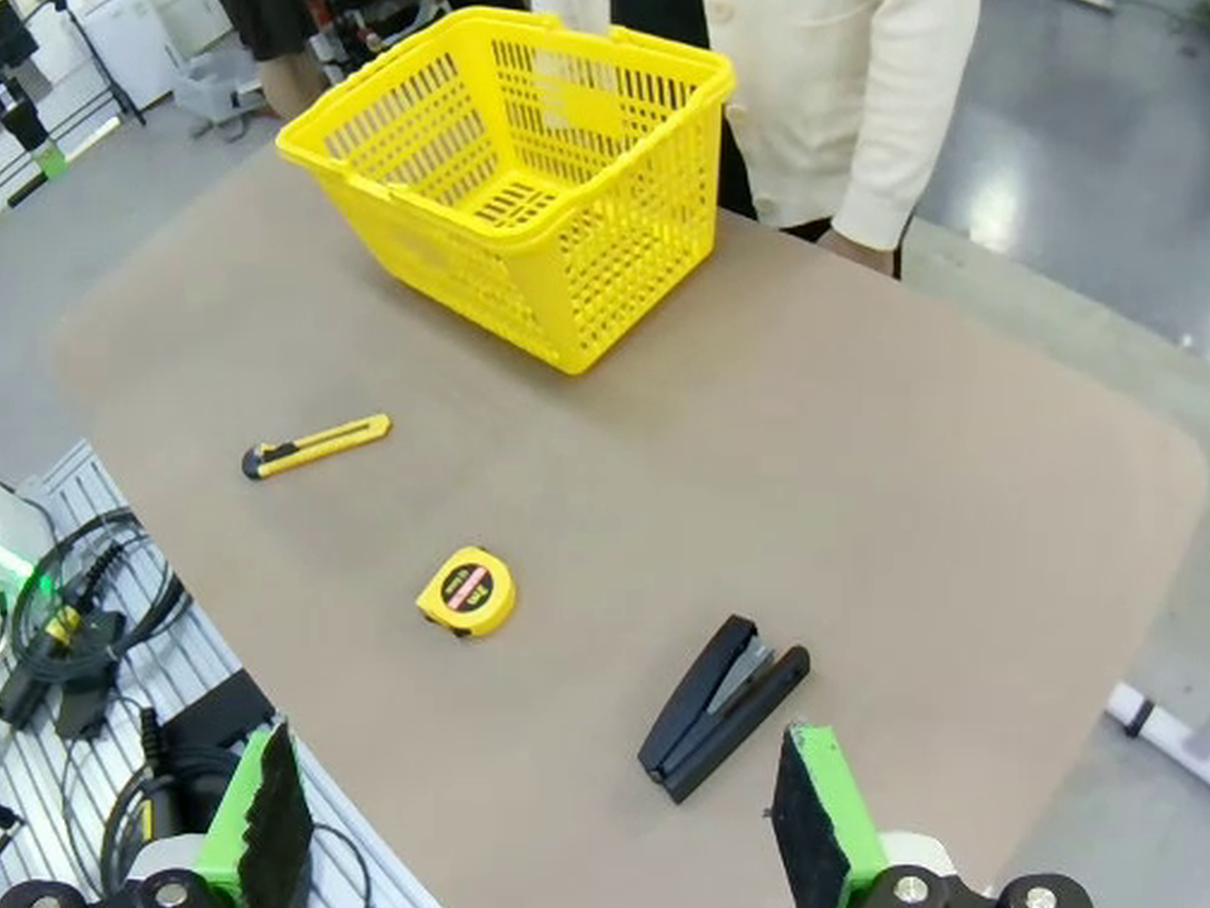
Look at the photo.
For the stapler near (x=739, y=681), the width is 5.1 cm.
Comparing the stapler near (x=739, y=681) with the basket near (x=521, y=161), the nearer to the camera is the stapler.
